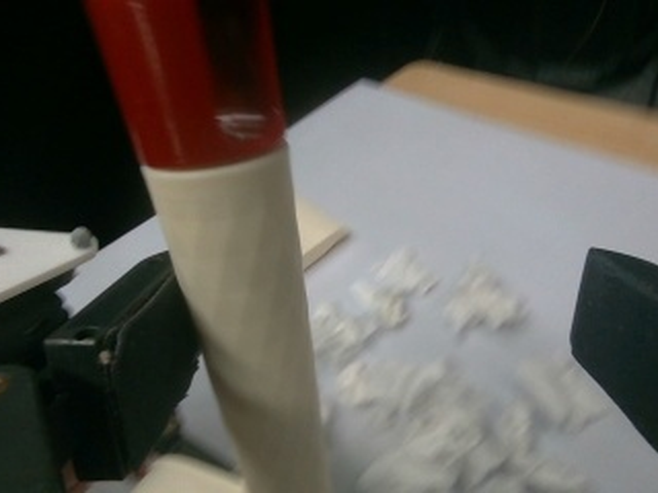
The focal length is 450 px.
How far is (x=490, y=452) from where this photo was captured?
238mm

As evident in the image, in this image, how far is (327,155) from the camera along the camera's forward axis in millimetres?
509

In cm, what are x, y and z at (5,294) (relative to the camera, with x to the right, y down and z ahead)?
(-10.7, 1.6, 15.0)

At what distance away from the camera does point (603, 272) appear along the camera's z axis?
0.080 meters

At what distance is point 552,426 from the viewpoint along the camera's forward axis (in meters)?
0.242

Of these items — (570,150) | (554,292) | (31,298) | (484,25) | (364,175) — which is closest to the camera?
(31,298)

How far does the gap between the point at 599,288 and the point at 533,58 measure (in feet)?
5.332

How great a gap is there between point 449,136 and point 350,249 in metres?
0.174

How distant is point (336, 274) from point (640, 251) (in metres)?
0.223

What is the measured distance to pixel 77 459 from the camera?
6.3cm

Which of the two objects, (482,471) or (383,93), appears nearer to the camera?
(482,471)

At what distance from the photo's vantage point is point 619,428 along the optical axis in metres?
0.231

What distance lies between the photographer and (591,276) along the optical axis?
0.275 ft

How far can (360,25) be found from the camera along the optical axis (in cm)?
118.0

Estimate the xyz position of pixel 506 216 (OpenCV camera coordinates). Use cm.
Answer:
(14.5, -2.4, 35.9)

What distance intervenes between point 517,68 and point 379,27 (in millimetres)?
545

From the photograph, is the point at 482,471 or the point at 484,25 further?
the point at 484,25
